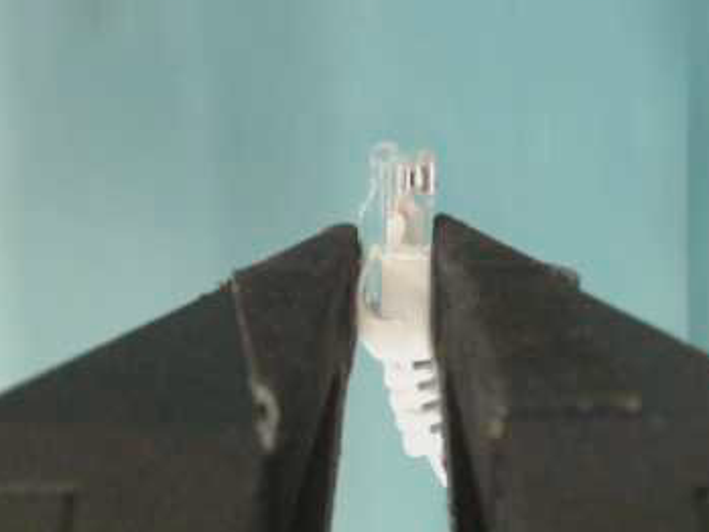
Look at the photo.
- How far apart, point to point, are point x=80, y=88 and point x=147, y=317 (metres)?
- 0.045 meters.
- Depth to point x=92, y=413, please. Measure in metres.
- 0.088 meters.
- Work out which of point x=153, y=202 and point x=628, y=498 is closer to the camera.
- Point x=628, y=498.
